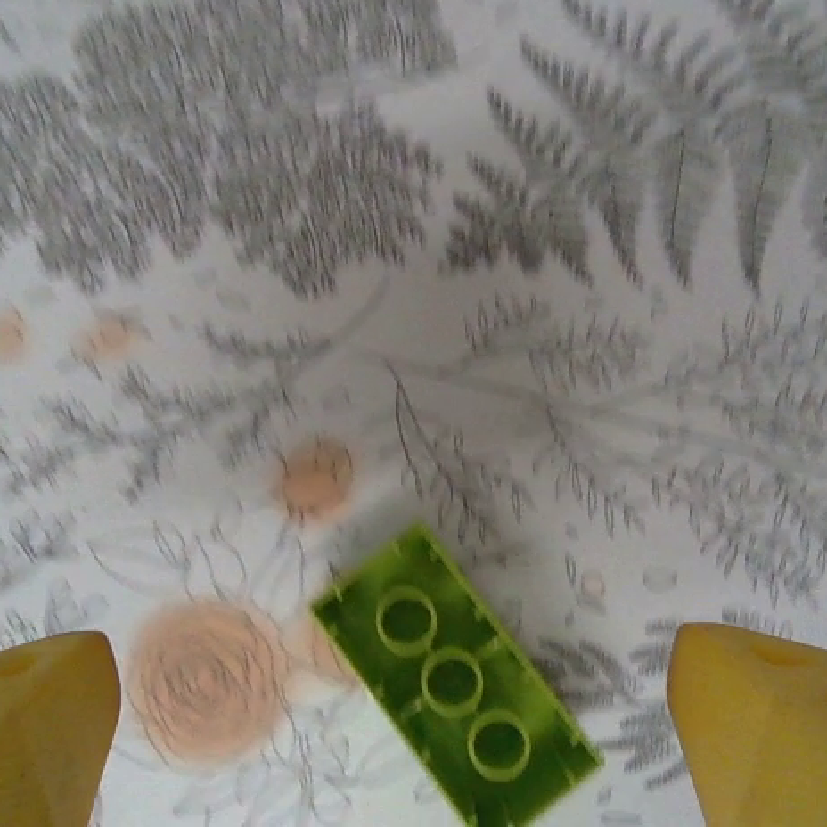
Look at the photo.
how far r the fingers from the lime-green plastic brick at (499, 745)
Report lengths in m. 0.069 metres.
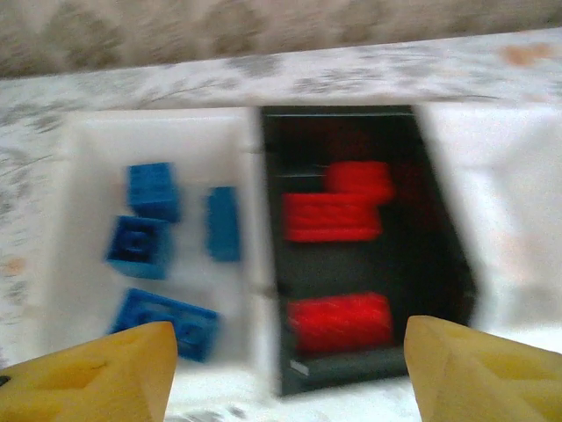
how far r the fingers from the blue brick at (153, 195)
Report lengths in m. 0.176 metres.
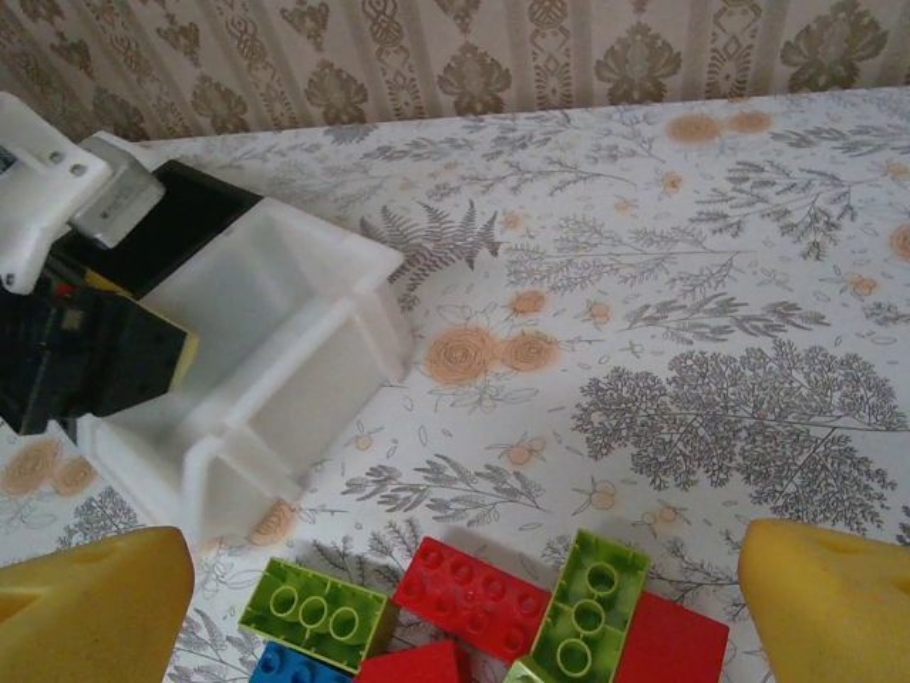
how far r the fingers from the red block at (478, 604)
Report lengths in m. 0.159 metres.
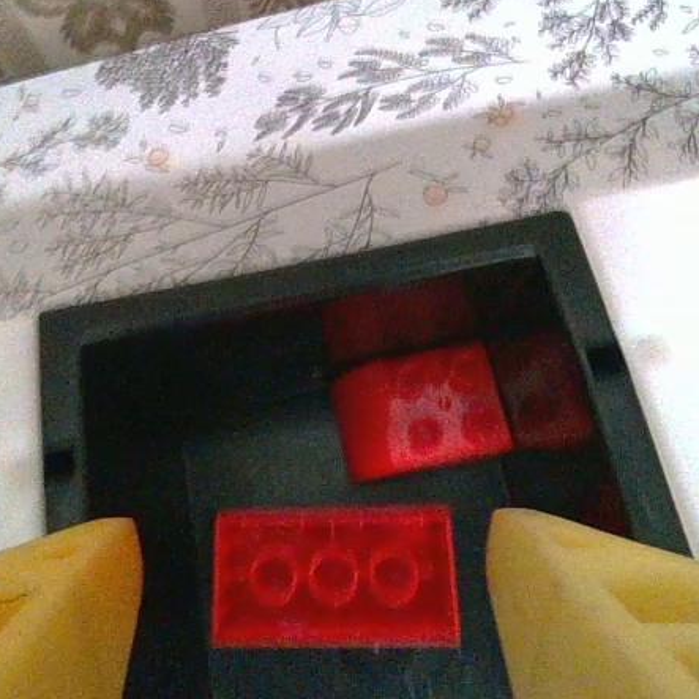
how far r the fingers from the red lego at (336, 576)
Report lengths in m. 0.065 metres.
